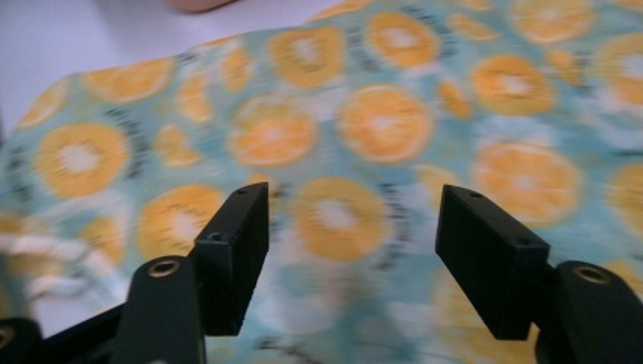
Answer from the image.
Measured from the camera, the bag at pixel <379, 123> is 0.186 m away.
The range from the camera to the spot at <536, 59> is 0.197 m.
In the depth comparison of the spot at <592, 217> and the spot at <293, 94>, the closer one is the spot at <592, 217>.
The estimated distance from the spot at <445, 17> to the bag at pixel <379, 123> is 0.096 m.
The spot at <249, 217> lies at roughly 0.083 m from the camera.
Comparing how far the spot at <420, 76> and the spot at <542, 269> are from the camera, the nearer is the spot at <542, 269>.
